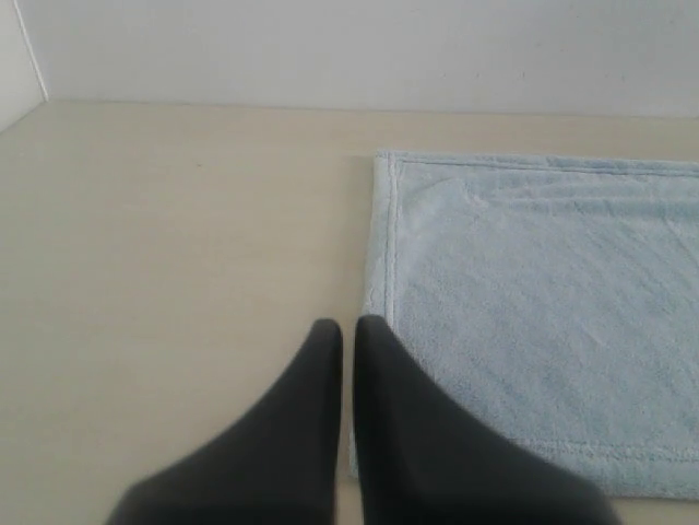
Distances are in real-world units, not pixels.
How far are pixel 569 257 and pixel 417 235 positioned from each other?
0.390ft

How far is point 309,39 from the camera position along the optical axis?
61.4 centimetres

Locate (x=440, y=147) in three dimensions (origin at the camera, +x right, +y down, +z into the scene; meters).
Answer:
(0.101, -0.099, 0.585)

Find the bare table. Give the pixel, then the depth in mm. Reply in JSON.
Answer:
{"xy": [176, 251], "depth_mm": 432}

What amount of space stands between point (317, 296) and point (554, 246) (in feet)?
0.65

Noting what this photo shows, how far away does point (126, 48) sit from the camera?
63.7 cm

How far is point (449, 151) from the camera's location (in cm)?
57.5

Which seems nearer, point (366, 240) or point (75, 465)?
point (75, 465)

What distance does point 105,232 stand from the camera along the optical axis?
0.45 m

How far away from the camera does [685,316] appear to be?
367mm

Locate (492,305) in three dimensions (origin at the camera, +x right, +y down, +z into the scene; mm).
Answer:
(101, 47, 377)

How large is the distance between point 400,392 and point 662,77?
0.67 meters

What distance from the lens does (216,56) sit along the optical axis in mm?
635

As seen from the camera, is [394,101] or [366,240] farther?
[394,101]

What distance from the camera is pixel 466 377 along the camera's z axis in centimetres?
32.6

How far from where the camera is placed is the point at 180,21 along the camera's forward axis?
0.61 meters

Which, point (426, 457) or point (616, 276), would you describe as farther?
point (616, 276)

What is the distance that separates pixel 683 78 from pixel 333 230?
0.45 meters
